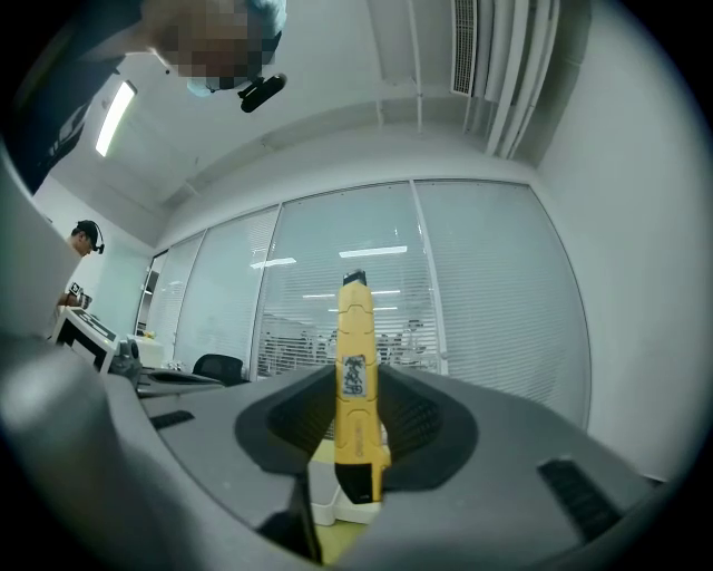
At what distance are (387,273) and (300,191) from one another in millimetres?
1037

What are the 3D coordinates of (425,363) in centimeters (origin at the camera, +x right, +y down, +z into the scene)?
(30.9, 36.9, 69.3)

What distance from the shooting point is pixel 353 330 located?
117 millimetres

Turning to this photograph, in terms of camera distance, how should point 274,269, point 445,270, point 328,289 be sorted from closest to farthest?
point 445,270 < point 328,289 < point 274,269

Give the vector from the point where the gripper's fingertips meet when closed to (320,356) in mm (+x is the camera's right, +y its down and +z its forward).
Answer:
(-182, 326, 700)

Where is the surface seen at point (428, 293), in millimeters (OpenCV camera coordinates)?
(352, 58, 793)

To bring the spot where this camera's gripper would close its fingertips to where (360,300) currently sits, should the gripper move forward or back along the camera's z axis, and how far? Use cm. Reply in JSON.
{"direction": "forward", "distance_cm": 2.0}

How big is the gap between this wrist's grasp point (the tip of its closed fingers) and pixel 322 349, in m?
0.79

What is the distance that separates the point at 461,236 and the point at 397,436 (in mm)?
1018

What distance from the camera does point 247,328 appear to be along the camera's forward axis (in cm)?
92.5

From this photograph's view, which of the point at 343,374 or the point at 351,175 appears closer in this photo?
the point at 343,374

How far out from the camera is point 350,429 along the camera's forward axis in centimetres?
8.5

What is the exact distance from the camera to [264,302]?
0.97m

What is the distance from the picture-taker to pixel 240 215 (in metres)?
1.34

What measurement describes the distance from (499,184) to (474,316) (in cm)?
103.2

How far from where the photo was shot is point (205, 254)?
1307mm

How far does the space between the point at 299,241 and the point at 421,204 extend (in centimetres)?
83.9

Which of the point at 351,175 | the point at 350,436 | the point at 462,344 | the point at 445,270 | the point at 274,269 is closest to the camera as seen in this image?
the point at 350,436

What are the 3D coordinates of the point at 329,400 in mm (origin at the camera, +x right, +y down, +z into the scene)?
(-18, 75, 93)

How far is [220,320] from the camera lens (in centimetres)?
99.4

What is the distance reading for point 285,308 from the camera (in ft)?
3.06

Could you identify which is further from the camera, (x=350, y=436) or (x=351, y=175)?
(x=351, y=175)

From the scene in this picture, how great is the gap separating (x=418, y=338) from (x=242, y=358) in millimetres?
1020

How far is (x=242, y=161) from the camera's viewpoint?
1752 millimetres

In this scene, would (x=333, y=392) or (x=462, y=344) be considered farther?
(x=462, y=344)

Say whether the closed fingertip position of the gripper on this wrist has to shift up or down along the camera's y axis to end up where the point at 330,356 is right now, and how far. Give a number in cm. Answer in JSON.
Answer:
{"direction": "down", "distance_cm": 32.0}

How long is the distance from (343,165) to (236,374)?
66.91 inches
